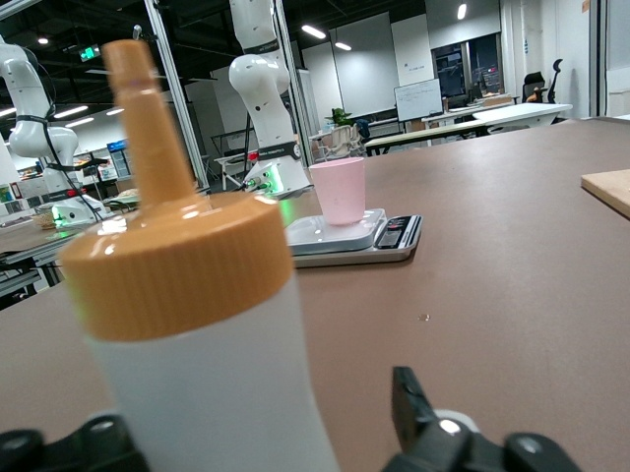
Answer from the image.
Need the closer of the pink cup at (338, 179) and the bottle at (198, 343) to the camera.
The bottle.
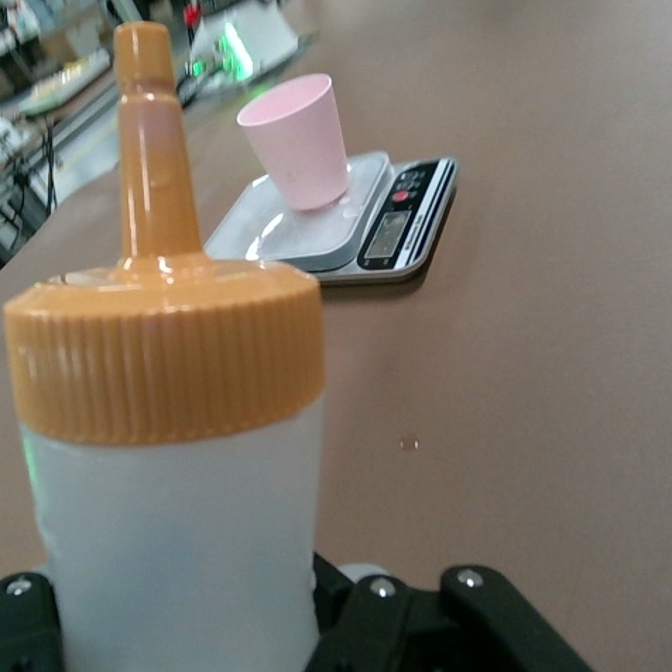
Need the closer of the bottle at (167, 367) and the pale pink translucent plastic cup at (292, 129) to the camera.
The bottle.
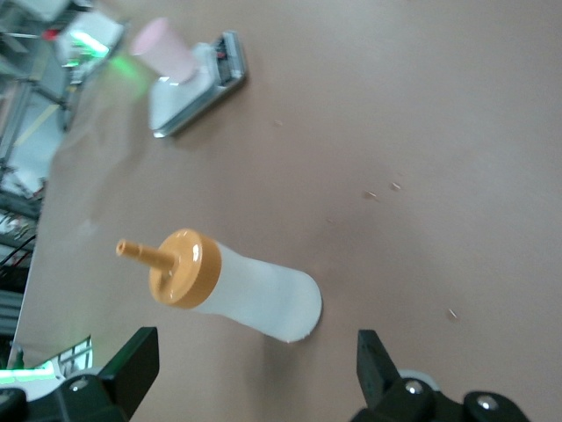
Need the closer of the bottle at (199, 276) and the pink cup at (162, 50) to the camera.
The bottle.
